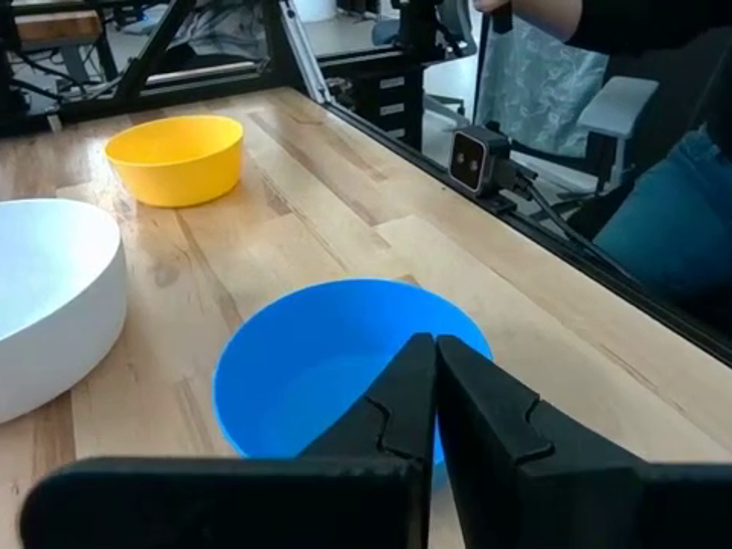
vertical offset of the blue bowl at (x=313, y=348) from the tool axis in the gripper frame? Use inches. The up/down move of the end effector in its own frame that lines it up with the blue bowl at (x=313, y=348) is 2.9 in down.
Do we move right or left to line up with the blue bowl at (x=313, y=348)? Relative to my fingers, the blue bowl at (x=313, y=348) is on my left.
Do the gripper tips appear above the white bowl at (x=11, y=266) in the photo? Nope.
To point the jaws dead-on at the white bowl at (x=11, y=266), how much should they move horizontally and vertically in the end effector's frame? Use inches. To center the white bowl at (x=11, y=266) on the tool axis, the gripper moves 10.4 in to the left and 1.9 in down.
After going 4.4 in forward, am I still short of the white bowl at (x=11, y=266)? Yep
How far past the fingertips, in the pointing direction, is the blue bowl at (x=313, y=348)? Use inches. The approach-axis offset between the TCP and the blue bowl at (x=313, y=348) is 5.8 in.
